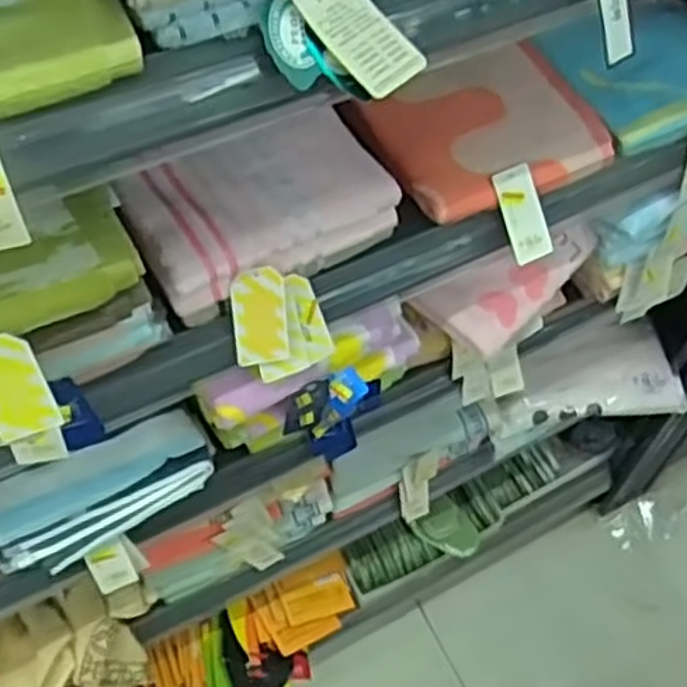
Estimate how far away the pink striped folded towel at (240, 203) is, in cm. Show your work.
Edges: (145, 262), (377, 159)
Actual size ~ 19.3 cm
Apparent size = sqrt((377 - 145)**2 + (262 - 159)**2) = 254 px
Focal length ~ 850 px
Depth = focal length * actual size / apparent size = 850 * 19.3 / 254 = 64.6 cm
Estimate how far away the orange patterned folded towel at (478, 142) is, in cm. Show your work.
Edges: (342, 108), (614, 156)
Actual size ~ 24.0 cm
Apparent size = sqrt((614 - 342)**2 + (156 - 108)**2) = 276 px
Depth = focal length * actual size / apparent size = 850 * 24.0 / 276 = 73.9 cm
